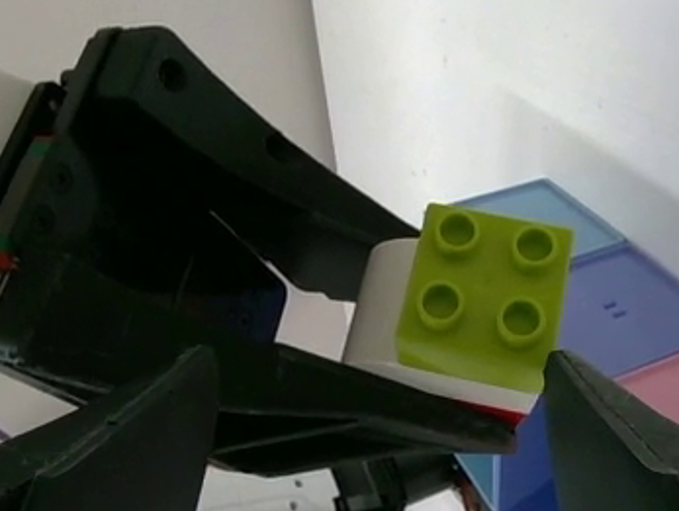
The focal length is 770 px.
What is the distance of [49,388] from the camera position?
6.54 inches

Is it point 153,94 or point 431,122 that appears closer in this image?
point 153,94

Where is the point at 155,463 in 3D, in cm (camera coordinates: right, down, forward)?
(-2.7, 3.0, 11.5)

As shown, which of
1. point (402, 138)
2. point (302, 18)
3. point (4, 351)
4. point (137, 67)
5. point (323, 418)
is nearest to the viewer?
point (4, 351)

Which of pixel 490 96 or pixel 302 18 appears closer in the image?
pixel 490 96

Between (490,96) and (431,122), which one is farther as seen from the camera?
(431,122)

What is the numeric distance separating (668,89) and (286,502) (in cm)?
41.1

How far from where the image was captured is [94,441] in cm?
9.7

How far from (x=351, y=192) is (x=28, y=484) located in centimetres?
12.6

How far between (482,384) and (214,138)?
3.30 inches

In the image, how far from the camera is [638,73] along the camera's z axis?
0.318 meters

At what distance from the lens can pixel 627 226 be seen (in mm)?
359

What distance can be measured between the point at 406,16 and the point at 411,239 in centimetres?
39.8

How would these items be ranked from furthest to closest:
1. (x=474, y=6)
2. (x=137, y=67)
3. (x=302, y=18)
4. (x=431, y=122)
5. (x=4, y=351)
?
(x=302, y=18) > (x=431, y=122) > (x=474, y=6) > (x=137, y=67) > (x=4, y=351)

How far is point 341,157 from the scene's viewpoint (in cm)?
80.8

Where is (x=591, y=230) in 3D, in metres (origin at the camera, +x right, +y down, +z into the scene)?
(0.126, -0.013, 0.373)

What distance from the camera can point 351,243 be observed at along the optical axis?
0.648 feet

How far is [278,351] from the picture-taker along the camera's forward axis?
175 mm

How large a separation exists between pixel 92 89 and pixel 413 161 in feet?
1.474

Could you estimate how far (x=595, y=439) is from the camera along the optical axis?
10.2 cm

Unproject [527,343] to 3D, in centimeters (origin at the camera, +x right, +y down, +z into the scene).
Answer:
(3.6, 1.7, 14.5)

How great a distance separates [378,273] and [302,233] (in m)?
0.027

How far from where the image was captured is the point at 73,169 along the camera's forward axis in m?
0.171
